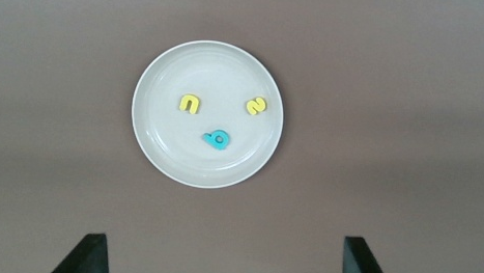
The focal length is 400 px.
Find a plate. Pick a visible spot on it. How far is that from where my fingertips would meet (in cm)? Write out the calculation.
Where the fingertips would meet: pixel (229, 245), depth ≈ 16.4 cm
Plate: pixel (207, 105), depth ≈ 54.5 cm
Ahead = object depth − fingertip depth = 54.5 − 16.4 = 38.1 cm
Right of the fingertips ≈ -5.4 cm
Down from the fingertips ≈ -5.1 cm
Total distance = √(ahead² + right² + down²) = √(38.1² + (-5.4)² + (-5.1)²) = 38.8 cm
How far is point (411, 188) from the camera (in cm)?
56.3
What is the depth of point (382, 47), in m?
0.53
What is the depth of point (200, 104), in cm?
54.4
